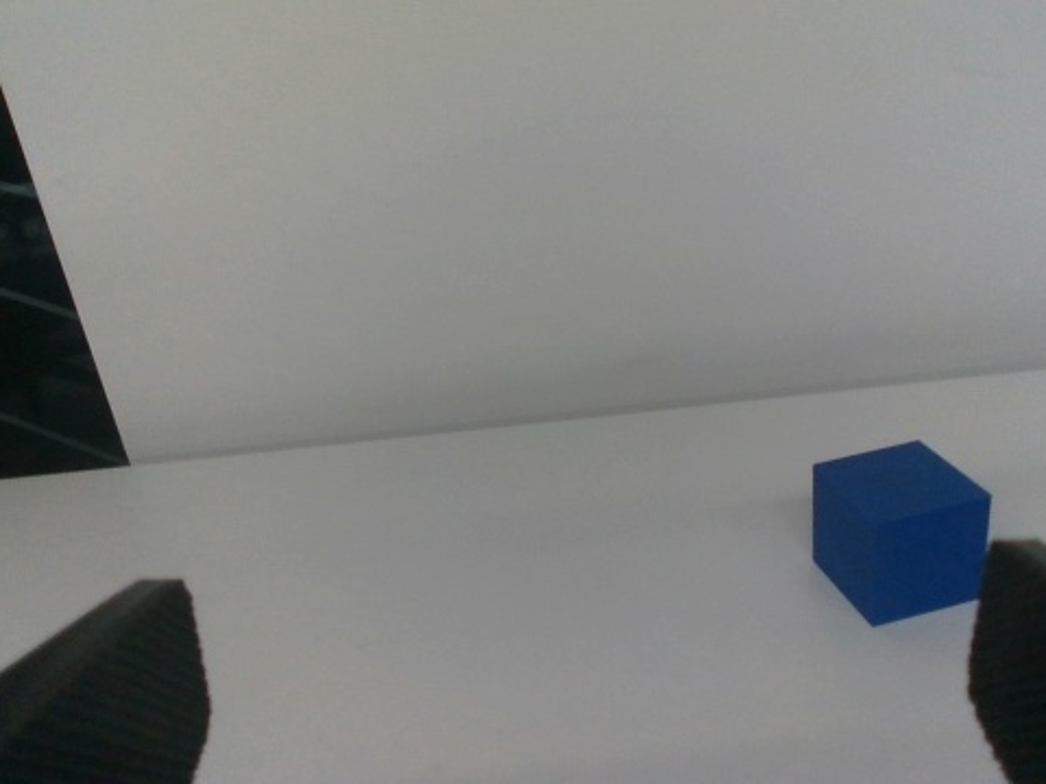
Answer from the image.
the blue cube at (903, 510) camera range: 38.8 cm
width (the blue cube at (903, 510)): 7.6 cm
